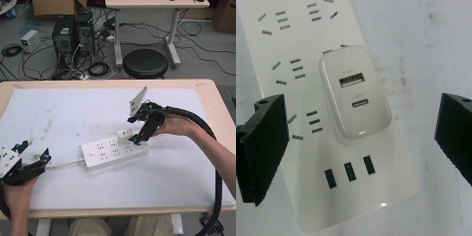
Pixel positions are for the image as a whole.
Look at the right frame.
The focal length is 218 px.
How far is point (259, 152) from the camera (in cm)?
8.1
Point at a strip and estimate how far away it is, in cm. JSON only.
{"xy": [333, 165], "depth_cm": 14.9}
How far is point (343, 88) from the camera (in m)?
0.109
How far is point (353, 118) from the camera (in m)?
0.107
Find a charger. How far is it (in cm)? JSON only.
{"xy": [356, 98], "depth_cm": 10.9}
